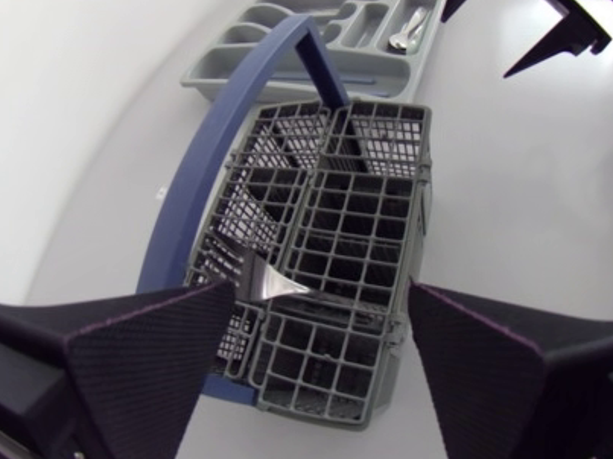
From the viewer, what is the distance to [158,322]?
68 mm

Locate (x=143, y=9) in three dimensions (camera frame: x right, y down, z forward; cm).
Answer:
(-37.6, -47.3, 59.0)

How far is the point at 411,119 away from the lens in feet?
0.752

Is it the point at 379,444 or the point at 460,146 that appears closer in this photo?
the point at 379,444

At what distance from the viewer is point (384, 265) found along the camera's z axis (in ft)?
0.624

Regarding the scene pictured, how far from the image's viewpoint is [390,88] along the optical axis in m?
0.405

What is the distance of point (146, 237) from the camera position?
43.9cm

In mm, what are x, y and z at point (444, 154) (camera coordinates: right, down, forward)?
(148, -80, 342)

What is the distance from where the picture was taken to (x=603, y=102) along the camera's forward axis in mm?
290

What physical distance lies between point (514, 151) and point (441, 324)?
1.040 ft

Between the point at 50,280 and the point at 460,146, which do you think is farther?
the point at 50,280

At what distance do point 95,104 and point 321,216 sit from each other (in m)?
0.614

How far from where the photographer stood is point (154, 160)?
0.510m

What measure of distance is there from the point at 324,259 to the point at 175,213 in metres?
0.108

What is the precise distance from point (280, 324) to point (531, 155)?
30.4 cm

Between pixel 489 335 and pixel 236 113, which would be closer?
pixel 489 335

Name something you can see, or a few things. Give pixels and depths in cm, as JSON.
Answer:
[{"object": "organizer", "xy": [304, 29], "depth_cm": 17.9}, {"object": "basket", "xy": [336, 242], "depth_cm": 20.7}]

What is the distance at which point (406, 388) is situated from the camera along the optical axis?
26.0 centimetres
